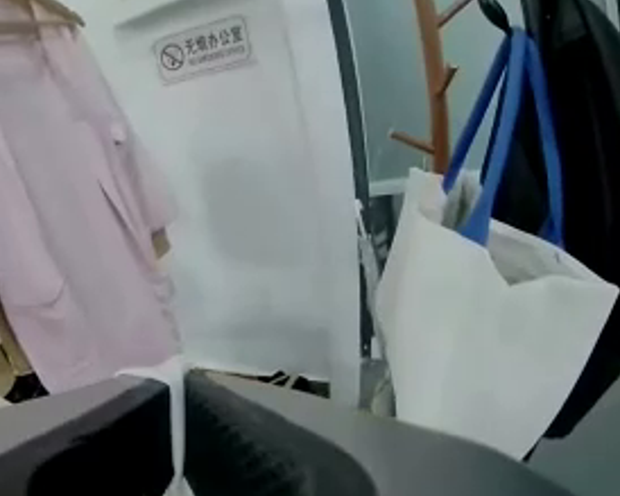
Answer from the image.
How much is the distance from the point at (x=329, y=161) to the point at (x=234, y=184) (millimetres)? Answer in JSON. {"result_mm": 287}
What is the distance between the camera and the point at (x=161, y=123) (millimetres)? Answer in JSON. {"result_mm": 895}
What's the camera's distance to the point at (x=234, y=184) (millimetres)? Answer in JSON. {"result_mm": 994}
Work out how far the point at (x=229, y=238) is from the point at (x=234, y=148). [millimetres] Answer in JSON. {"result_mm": 314}
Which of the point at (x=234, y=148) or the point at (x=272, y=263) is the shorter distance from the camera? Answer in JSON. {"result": "point at (x=234, y=148)"}
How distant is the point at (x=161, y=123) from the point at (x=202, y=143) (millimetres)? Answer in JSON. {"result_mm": 142}
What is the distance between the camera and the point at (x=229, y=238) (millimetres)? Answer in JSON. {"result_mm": 1104}
